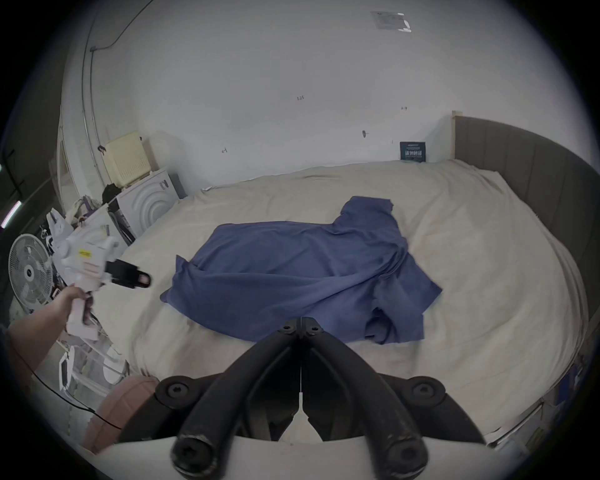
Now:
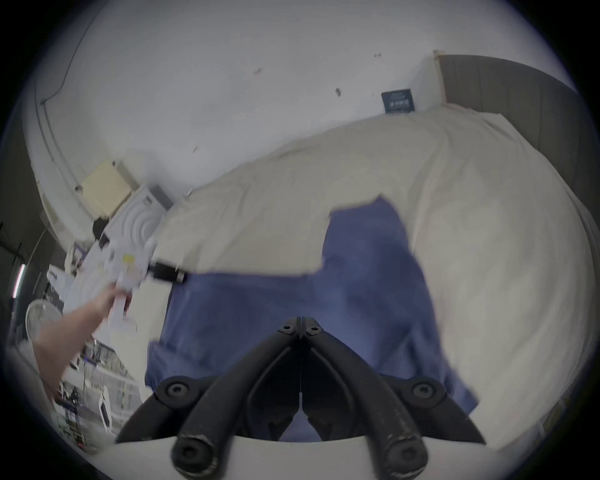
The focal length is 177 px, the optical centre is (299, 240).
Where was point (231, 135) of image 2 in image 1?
[262, 147]
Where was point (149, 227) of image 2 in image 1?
[159, 209]
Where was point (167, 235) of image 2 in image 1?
[180, 219]
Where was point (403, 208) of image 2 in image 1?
[406, 231]
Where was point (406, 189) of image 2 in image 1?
[409, 218]
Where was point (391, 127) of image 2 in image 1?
[403, 172]
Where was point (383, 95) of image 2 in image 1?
[401, 143]
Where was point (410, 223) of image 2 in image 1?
[411, 240]
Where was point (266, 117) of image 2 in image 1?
[298, 139]
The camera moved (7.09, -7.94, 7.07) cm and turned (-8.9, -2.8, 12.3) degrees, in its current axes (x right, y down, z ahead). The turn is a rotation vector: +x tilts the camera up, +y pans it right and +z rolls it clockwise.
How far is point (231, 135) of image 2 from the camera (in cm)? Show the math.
In image 1: (262, 147)
Lens distortion: too large to triangulate
Depth by eye ~ 93.1 cm
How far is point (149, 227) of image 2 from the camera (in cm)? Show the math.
In image 1: (159, 209)
Lens distortion: too large to triangulate
Depth by eye ~ 110.5 cm
